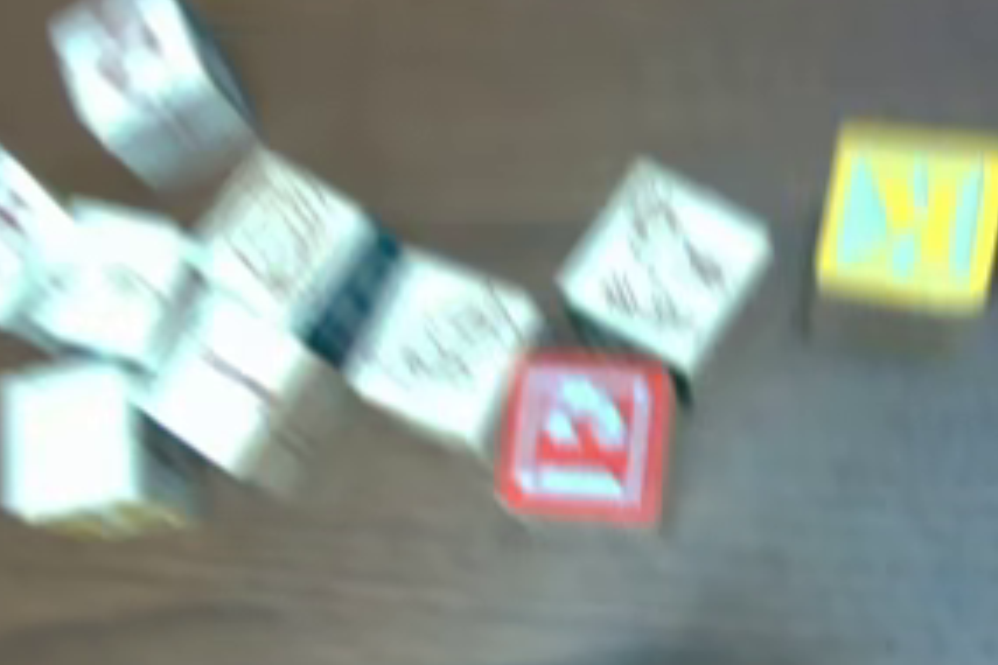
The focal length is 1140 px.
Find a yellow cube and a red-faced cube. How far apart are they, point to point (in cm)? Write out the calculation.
Yellow cube: pixel (915, 194), depth ~ 20.6 cm
Red-faced cube: pixel (583, 456), depth ~ 21.2 cm
Difference in the image plane ~ 7.7 cm
Depth difference = 21.2 - 20.6 = 0.6 cm
Distance = sqrt(difference in the image plane**2 + depth difference**2) = sqrt(7.7**2 + 0.6**2) = 7.7 cm
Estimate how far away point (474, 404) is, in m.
0.221
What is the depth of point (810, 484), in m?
0.229
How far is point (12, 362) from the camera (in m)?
0.292
